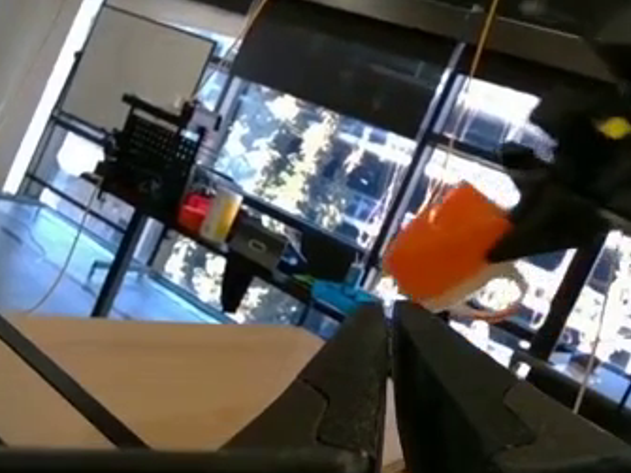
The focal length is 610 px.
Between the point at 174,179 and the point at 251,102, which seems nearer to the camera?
the point at 174,179

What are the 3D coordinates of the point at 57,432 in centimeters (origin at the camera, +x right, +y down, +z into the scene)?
(-10.8, 8.2, 25.9)

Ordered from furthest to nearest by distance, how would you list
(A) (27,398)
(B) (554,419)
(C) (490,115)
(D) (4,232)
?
(D) (4,232)
(C) (490,115)
(A) (27,398)
(B) (554,419)

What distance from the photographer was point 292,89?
3.569m

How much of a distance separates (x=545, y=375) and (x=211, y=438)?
1.088 meters

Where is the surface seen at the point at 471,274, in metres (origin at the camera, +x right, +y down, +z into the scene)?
(0.128, 0.030, 0.497)

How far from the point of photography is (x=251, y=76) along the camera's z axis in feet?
12.124

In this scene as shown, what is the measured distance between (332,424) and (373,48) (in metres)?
3.499

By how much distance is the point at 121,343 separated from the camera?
384mm

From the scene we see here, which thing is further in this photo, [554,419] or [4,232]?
[4,232]

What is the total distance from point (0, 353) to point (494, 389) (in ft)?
0.953

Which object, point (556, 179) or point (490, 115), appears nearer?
point (556, 179)

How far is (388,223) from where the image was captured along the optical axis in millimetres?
3270

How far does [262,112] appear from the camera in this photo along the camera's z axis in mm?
3643

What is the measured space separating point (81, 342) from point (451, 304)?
29.9 centimetres

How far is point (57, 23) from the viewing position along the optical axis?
13.157 ft

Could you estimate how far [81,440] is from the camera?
0.854 feet

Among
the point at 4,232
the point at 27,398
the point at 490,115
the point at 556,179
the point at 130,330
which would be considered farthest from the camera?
the point at 4,232

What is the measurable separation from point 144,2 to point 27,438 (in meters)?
4.249

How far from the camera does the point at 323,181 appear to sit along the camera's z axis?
135.91 inches

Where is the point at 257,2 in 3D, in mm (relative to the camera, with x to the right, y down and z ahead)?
(-356, -1431, 3690)

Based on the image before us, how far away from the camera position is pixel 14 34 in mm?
3873

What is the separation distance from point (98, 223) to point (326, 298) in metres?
2.127
